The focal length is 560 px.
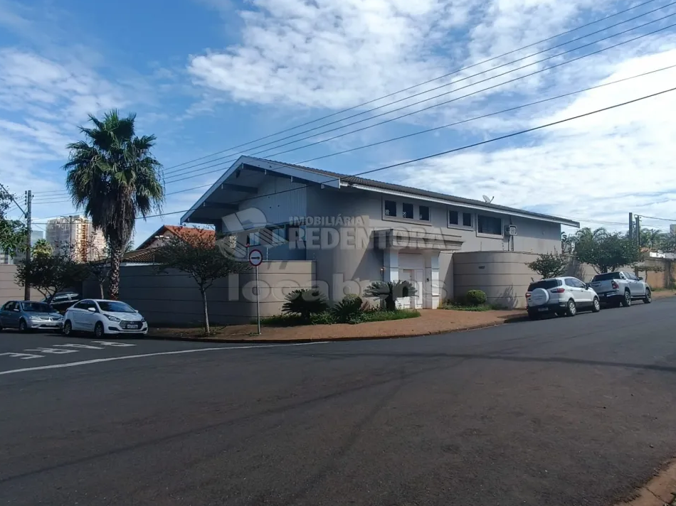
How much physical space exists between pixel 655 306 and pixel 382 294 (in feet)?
42.2

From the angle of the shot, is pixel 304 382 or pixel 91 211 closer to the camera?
pixel 304 382

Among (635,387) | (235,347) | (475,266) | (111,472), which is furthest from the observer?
(475,266)

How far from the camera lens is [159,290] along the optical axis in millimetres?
26304

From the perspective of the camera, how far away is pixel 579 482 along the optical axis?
489cm

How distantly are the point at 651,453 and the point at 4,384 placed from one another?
10493 millimetres

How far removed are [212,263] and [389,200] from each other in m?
9.61

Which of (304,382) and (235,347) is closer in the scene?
(304,382)

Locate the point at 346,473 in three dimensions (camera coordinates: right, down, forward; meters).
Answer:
(0.08, 2.00, 5.06)

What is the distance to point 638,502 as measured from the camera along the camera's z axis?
14.9 ft

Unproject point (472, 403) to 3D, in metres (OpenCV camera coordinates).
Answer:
(1.83, 2.04, 7.58)

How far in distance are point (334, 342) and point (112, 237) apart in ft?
41.1

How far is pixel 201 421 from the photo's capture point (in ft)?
23.0

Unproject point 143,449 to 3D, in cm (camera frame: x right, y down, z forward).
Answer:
(-206, 208, 591)

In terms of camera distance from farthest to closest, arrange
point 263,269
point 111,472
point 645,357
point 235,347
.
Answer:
point 263,269 > point 235,347 > point 645,357 > point 111,472

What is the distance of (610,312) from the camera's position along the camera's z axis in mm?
23111

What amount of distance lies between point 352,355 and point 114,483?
8.06 m

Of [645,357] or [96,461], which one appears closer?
[96,461]

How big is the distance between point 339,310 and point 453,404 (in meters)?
13.3

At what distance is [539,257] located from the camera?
28.7 meters

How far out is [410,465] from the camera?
5269 millimetres

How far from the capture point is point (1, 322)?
2552 centimetres

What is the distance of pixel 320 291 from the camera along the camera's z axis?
2242 centimetres
